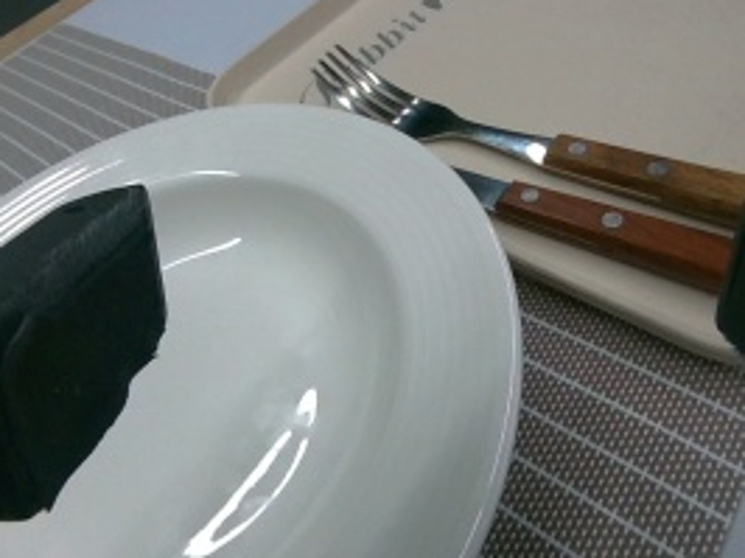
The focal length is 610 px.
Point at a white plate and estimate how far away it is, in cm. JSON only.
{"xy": [303, 450], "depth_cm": 16.3}
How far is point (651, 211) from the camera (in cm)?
19.1
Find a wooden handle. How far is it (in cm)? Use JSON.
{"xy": [695, 189], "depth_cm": 18.1}
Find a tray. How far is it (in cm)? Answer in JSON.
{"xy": [740, 35], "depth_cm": 23.9}
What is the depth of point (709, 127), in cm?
21.0
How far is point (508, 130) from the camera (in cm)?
22.6
